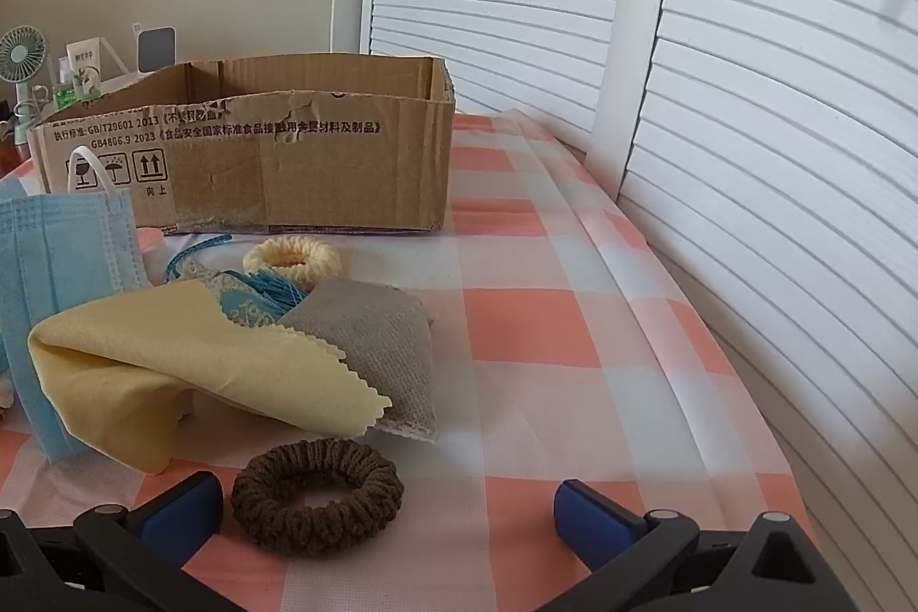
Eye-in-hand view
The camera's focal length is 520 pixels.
Suppose a radar at the camera lens pinged once. Would the echo off the cream scrunchie at (305, 260) arrive after the echo off the face mask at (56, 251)?
Options: yes | no
Answer:
yes
On a mirror-reversed display of this view, which side of the brown scrunchie at (290, 469) would the face mask show up on, right or left?
Options: left | right
Answer:
right
If two balls were rolled at equal speed straight from the camera, one to the brown scrunchie at (290, 469) and one to the cream scrunchie at (305, 260), which object would be hit first, the brown scrunchie at (290, 469) or the cream scrunchie at (305, 260)?
Options: the cream scrunchie | the brown scrunchie
Answer:
the brown scrunchie
In pixel coordinates where y counts downward from the top row, which of the brown scrunchie at (290, 469) or the face mask has the smaller y value?
Options: the face mask | the brown scrunchie
Answer:
the face mask
Would swinging the camera left bring the face mask closer to the middle of the image?
Options: yes | no
Answer:
yes
